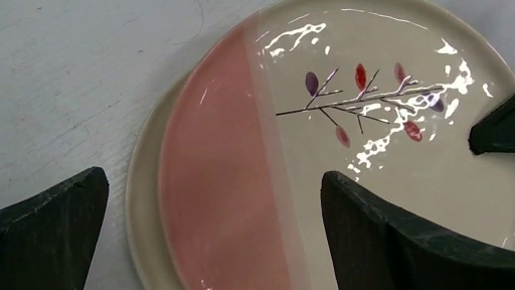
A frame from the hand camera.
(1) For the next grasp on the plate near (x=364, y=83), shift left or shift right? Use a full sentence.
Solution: In the photo, the plate near (x=364, y=83) is found to the right of the gripper.
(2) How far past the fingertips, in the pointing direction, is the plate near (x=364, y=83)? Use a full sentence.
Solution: The approach-axis offset between the TCP and the plate near (x=364, y=83) is 94 millimetres.
